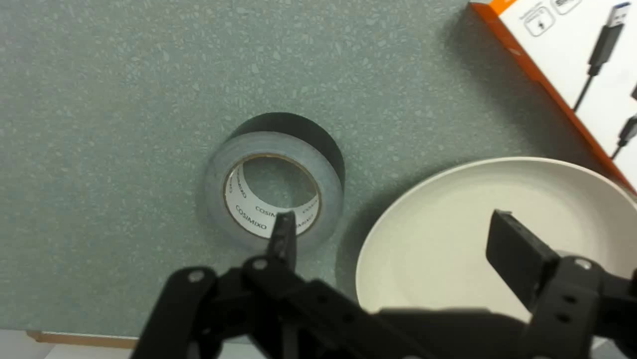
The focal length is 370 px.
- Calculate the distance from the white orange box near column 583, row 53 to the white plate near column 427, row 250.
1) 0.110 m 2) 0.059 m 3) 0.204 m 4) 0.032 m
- 3
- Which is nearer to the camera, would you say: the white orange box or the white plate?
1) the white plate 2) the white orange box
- 2
